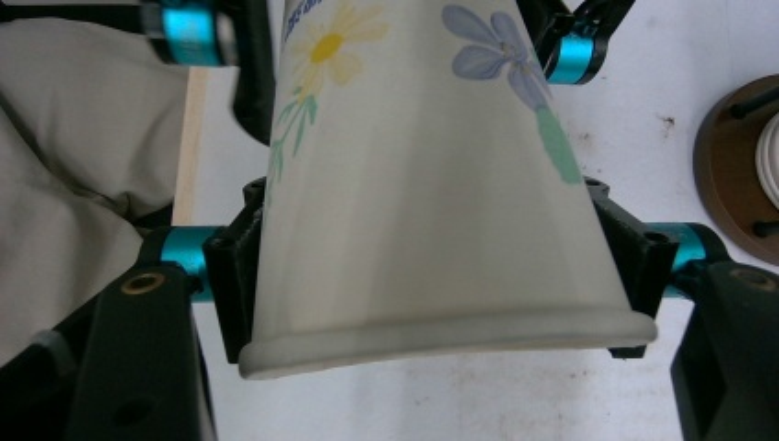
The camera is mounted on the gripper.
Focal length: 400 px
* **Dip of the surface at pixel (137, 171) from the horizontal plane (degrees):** 63
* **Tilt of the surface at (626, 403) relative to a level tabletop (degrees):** 0
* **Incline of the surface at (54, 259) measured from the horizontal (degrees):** 22
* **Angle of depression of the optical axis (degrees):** 82
